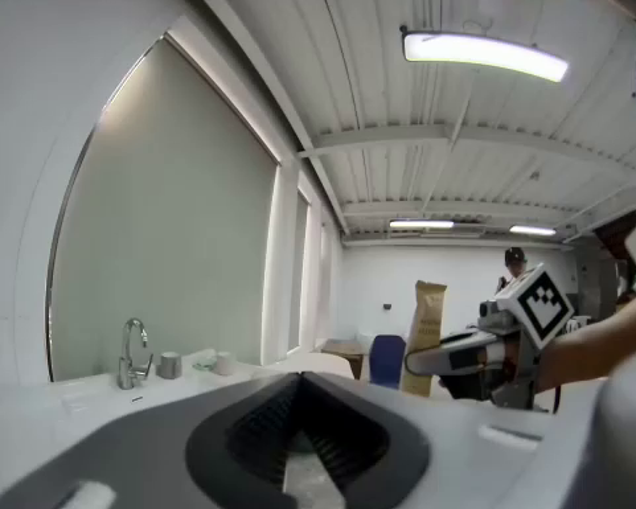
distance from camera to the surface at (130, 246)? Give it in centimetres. That's 63.0 cm.
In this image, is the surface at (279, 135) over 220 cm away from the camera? no
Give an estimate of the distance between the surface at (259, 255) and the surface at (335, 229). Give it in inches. Around 93.9 in.
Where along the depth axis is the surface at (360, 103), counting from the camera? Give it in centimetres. Around 161.3 cm.
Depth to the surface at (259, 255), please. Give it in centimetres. 166.5 cm or so.
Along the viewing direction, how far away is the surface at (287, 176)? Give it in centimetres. I'd say 198.6 cm.
